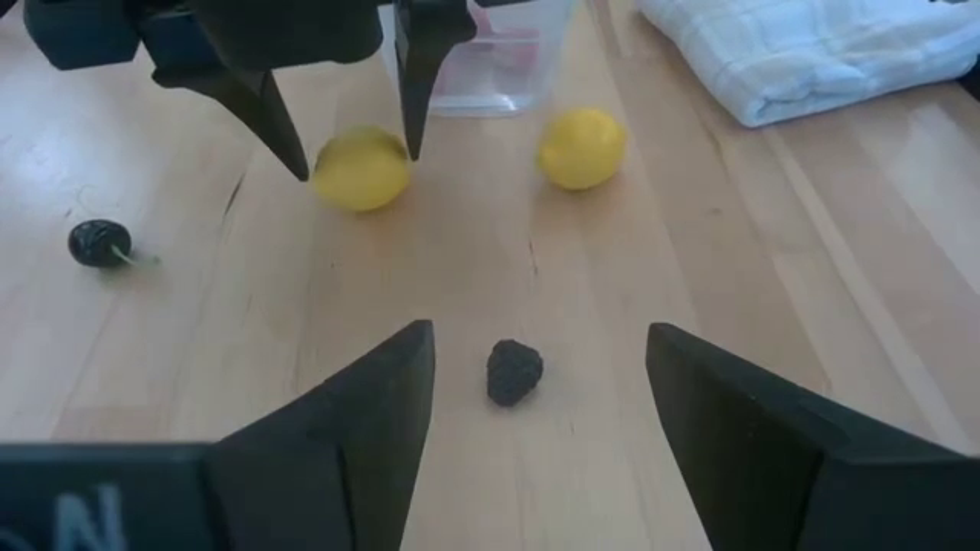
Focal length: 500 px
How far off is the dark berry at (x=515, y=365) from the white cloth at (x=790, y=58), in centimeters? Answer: Roughly 25.5 cm in a straight line.
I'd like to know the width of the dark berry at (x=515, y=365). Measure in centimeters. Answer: My estimate is 2.2 cm.
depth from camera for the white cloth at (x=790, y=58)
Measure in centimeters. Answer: Approximately 29.8 cm.
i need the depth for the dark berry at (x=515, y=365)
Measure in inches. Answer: 8.2 in or so.
